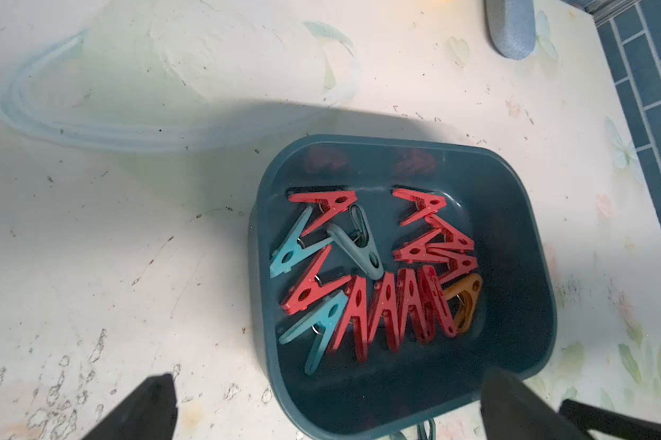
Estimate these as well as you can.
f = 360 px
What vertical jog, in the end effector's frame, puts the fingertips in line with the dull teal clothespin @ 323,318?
109 millimetres down

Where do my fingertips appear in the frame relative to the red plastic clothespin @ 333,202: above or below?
below

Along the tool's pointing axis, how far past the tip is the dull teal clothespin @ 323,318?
117 millimetres

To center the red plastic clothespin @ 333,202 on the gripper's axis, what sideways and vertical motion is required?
4 millimetres to the right, 56 millimetres down

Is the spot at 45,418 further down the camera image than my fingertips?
yes

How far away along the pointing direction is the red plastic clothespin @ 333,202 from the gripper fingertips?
176 millimetres

